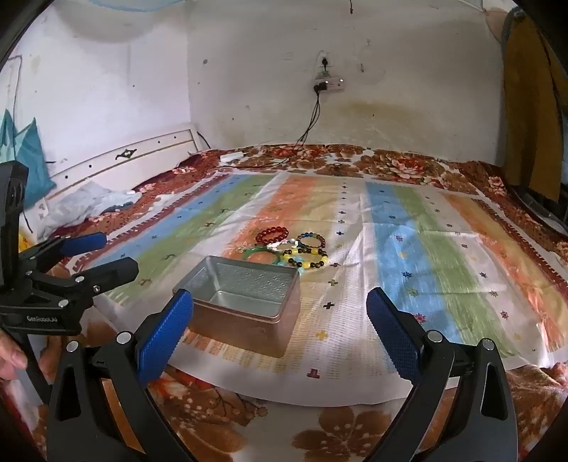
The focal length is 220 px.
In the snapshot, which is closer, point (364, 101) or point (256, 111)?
point (364, 101)

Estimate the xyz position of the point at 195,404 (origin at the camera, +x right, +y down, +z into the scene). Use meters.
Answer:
(-0.095, 0.186, 0.167)

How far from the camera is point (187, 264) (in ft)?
1.313

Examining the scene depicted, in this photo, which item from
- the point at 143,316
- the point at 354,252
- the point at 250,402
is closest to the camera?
the point at 250,402

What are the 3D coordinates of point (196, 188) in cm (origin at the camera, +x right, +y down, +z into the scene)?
(-37.0, -18.9, 87.0)

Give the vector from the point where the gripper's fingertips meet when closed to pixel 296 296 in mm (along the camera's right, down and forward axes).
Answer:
(16, 44, 138)

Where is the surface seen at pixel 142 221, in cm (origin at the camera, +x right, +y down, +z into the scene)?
(-45.8, -3.8, 60.7)

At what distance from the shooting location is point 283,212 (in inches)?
24.25

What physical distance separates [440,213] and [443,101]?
0.798 m

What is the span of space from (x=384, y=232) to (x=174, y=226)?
0.548 meters

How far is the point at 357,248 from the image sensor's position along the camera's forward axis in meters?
0.433

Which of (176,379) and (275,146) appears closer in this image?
(176,379)

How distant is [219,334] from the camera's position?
0.791 feet

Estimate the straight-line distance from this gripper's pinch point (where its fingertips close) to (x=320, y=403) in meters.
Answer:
0.140

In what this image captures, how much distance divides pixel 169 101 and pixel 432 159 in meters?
1.673

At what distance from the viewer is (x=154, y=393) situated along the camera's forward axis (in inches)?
6.48

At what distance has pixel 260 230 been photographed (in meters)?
0.530

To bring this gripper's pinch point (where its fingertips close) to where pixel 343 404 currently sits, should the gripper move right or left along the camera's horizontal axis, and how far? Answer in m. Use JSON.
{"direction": "right", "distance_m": 0.058}

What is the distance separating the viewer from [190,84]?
48.29 inches

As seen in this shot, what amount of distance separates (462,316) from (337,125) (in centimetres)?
113.8

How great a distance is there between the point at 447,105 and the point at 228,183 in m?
1.259

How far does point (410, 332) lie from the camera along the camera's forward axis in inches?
2.72

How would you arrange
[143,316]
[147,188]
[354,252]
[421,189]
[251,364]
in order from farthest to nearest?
1. [147,188]
2. [421,189]
3. [354,252]
4. [143,316]
5. [251,364]

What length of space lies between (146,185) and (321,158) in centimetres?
91.9

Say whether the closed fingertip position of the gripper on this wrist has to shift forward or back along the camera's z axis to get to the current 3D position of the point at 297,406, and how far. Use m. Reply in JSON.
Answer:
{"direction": "forward", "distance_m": 0.043}

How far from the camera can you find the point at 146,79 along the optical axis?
896mm

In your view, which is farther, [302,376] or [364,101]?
[364,101]
